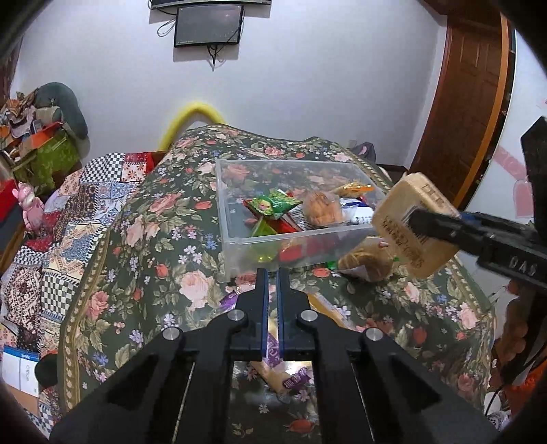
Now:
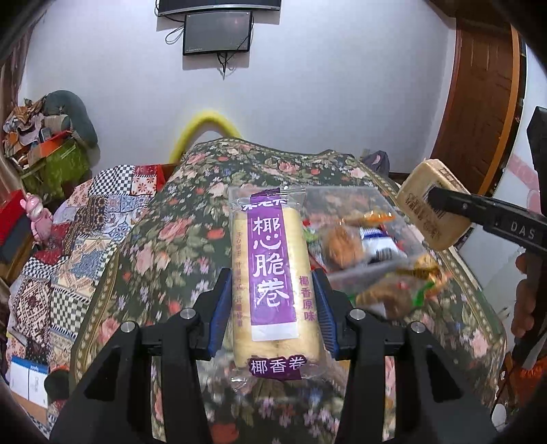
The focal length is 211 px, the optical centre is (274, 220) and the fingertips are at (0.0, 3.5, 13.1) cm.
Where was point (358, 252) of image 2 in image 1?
[338, 215]
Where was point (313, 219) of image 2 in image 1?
[296, 193]
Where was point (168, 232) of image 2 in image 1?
[158, 205]
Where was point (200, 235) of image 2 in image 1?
[189, 206]
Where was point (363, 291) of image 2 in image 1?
[345, 255]
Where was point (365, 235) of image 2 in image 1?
[345, 203]
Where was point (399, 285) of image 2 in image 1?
[379, 244]
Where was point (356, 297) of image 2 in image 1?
[338, 262]
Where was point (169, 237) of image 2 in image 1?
[159, 209]
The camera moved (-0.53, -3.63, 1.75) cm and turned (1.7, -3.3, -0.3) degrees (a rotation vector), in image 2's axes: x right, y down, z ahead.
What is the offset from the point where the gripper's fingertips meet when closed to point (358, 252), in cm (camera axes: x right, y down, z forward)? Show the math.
In image 1: (338, 215)
Lens distortion: too large to triangulate
Estimated depth ≈ 23.4 cm
Right of the camera ≈ 10.1 cm
Down from the camera ≈ 3.8 cm
From the fingertips = (right, down, depth) - fingertips = (10.1, 3.8, 23.4) - (0.0, 3.5, 13.1) = (10.1, 0.3, 10.3) cm
Between the fingers? no
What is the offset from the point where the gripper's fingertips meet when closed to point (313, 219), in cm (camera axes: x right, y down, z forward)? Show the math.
In image 1: (296, 193)
Lens distortion: small
Corrected for the turn = (296, 193) rotated by (-1.7, 3.3, 0.3) degrees = (308, 199)
Shift in y = 199 - 219 = -20 px
Pixels from centre = 199 - 220 = -21 px
Depth = (focal length · move down - pixels from centre · move ahead) / shift = (211 · (-3.63) - (-21) · 1.75) / (-20) = (-765.93 - (-36.75)) / (-20) = -729.18 / (-20) = 36.5 cm
Right of the camera ≈ 7.0 cm
Down from the camera ≈ -0.3 cm
From the fingertips = (right, down, depth) - fingertips = (7.0, -0.3, 36.5) - (0.0, 3.5, 13.1) = (7.0, -3.8, 23.4) cm
Between the fingers? no
